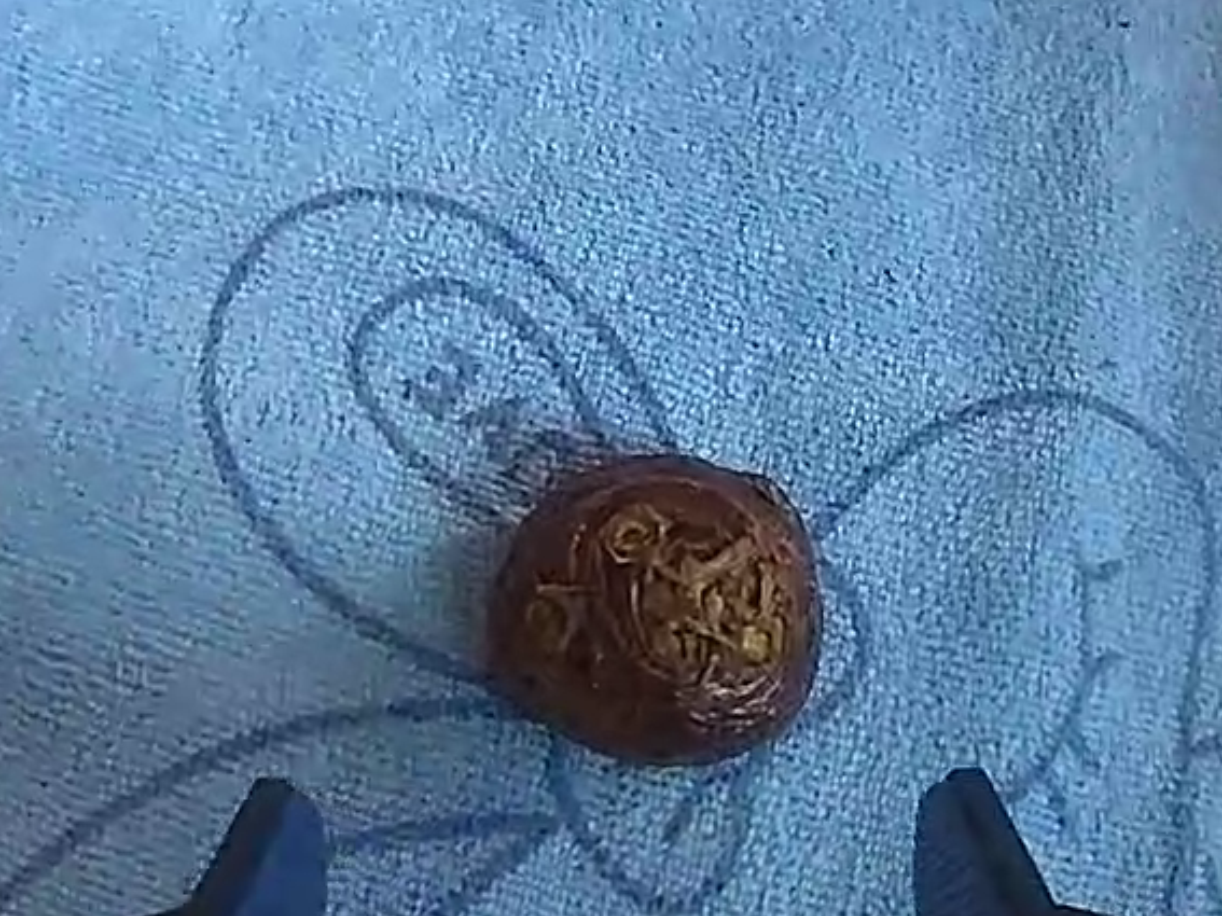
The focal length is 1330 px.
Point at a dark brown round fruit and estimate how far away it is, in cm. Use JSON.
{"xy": [660, 591], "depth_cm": 14.9}
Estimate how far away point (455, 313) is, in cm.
17.8
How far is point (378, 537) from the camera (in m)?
0.166
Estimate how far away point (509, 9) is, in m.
0.194
